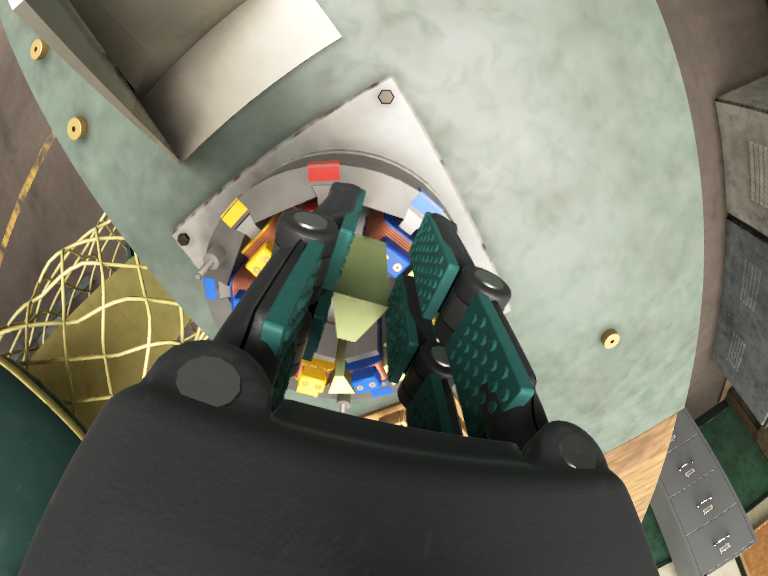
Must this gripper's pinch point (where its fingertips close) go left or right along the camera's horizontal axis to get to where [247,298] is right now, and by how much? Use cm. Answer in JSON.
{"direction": "left", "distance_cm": 2.2}

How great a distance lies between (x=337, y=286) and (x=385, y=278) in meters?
0.03

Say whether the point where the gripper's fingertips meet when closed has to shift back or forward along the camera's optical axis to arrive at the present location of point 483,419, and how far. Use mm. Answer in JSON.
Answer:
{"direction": "back", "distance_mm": 63}

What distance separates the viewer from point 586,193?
1.003 feet

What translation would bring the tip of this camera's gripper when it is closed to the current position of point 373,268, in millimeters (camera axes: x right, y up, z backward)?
(-2, 5, -46)

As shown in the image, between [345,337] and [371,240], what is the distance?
0.224ft

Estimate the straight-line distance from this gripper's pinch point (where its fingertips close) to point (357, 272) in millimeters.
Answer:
38

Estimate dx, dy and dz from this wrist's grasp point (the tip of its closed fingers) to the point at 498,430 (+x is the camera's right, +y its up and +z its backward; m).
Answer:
(0.025, -0.032, 0.069)

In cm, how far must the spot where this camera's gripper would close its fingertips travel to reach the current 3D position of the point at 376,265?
5.0

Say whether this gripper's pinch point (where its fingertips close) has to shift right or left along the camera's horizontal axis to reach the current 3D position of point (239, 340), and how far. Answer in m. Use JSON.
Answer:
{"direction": "left", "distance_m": 0.019}

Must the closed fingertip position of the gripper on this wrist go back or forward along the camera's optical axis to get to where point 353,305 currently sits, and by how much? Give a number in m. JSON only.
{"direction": "forward", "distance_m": 0.020}

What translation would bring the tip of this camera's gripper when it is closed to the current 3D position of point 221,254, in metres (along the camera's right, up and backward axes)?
(-0.124, 0.021, -0.122)

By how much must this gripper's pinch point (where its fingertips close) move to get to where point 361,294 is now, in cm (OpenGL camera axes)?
(-0.6, -0.8, -2.2)

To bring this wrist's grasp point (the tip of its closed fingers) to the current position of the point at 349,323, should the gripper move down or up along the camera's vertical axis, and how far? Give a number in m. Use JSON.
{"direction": "down", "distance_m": 0.021}

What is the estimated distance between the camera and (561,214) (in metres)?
0.32

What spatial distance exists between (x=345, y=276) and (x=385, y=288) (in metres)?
0.02

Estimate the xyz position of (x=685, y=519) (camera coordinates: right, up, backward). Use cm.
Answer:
(193.1, -148.3, -125.1)

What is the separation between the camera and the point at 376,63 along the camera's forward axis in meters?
0.25

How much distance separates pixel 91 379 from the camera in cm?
57.9

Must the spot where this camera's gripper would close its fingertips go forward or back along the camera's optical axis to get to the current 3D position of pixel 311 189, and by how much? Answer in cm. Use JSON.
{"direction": "forward", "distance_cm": 10.5}
